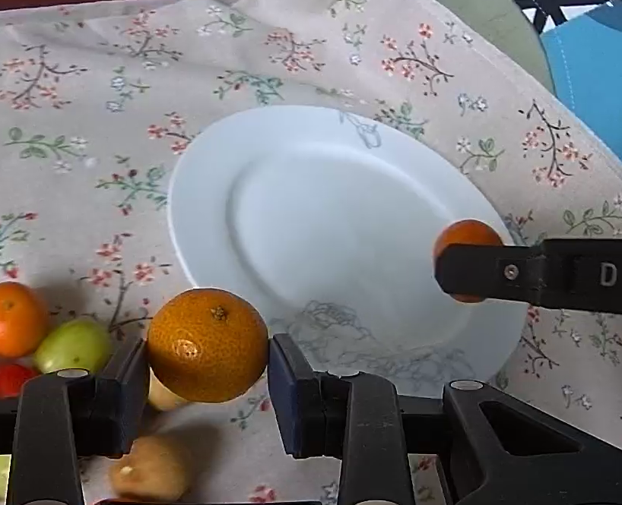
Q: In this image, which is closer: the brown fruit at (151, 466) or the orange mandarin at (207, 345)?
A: The orange mandarin
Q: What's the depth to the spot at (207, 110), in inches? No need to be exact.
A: Approximately 14 inches
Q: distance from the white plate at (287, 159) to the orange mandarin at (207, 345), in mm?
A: Approximately 216 millimetres
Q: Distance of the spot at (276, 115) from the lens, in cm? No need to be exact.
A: Approximately 34 centimetres
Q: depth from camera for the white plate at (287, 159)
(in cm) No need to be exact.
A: Approximately 33 centimetres
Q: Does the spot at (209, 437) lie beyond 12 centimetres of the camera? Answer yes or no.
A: Yes
